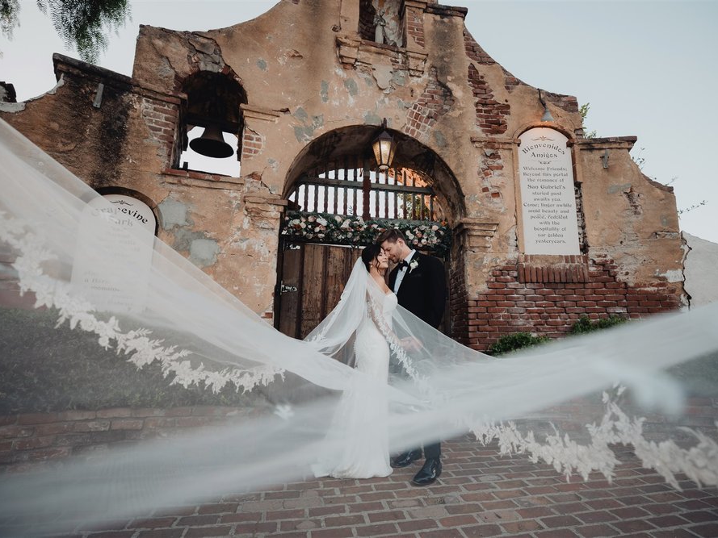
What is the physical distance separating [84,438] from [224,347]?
1381mm

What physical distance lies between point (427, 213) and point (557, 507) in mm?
5675

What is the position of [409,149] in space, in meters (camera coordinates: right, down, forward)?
(0.88, -2.07, 6.40)

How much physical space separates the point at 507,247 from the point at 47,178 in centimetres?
558

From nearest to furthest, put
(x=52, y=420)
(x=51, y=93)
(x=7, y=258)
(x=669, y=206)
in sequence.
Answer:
(x=7, y=258)
(x=52, y=420)
(x=51, y=93)
(x=669, y=206)

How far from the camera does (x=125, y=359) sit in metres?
2.50

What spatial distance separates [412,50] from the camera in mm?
6236

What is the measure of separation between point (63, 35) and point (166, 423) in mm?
5598

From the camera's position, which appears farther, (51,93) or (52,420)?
(51,93)

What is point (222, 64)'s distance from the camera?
570 cm

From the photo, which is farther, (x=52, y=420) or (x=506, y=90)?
(x=506, y=90)

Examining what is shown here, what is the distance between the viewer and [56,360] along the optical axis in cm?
256

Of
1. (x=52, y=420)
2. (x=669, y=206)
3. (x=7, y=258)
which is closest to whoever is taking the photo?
(x=7, y=258)

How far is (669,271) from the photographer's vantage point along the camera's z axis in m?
5.69

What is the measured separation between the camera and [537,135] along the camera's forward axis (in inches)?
249

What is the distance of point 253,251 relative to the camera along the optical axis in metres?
5.34

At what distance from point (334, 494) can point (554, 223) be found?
17.6 ft

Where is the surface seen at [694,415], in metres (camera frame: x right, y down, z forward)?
(1.54, 0.67, 1.64)

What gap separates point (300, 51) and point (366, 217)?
2841mm

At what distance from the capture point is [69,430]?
112 inches

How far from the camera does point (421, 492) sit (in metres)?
2.62

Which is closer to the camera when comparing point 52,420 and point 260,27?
point 52,420

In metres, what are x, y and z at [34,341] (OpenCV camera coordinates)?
(-2.03, 0.46, 2.44)
